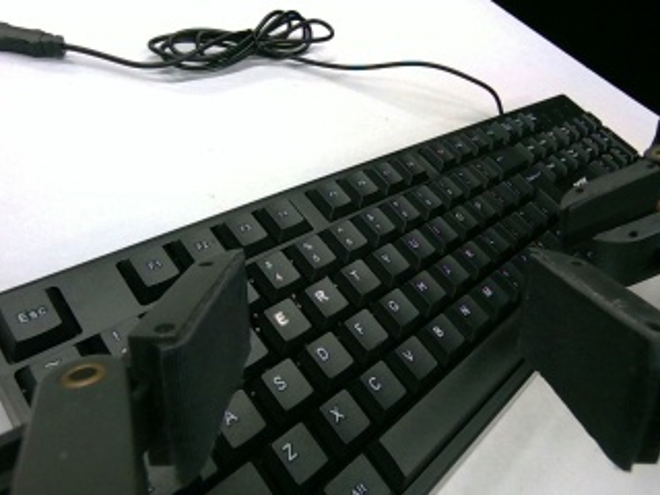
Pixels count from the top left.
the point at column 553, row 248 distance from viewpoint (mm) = 234
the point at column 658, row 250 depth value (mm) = 146
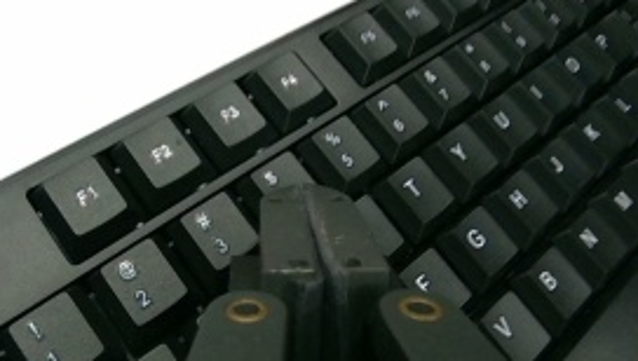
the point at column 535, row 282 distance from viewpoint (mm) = 129
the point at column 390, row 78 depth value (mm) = 144
